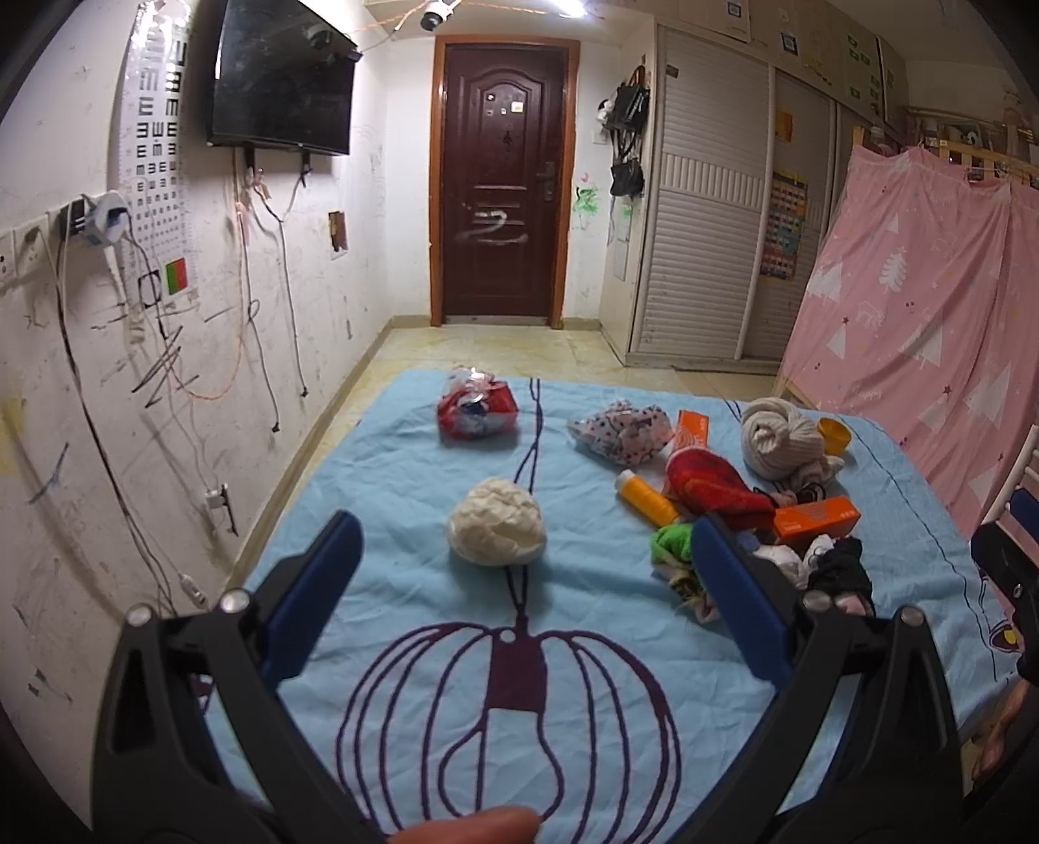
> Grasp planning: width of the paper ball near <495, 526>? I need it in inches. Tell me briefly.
The paper ball near <495, 526> measures 1.9 inches across.
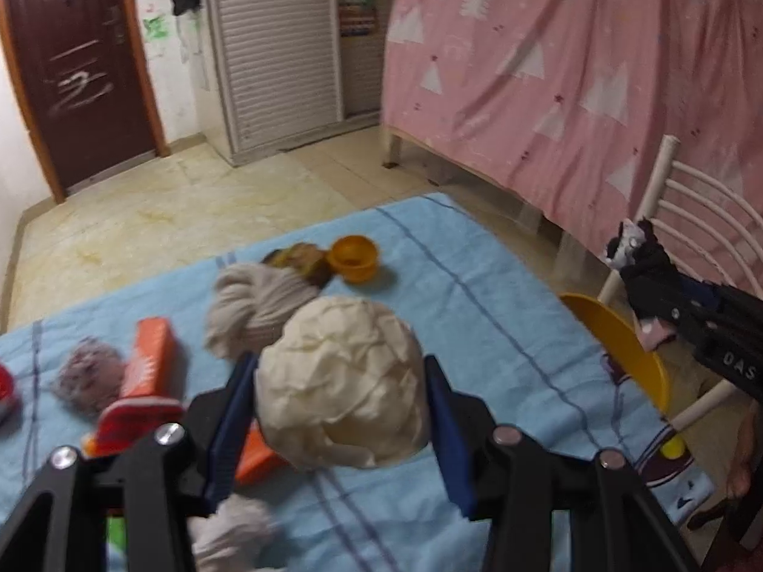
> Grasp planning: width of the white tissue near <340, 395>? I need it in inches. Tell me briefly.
The white tissue near <340, 395> measures 1.7 inches across.
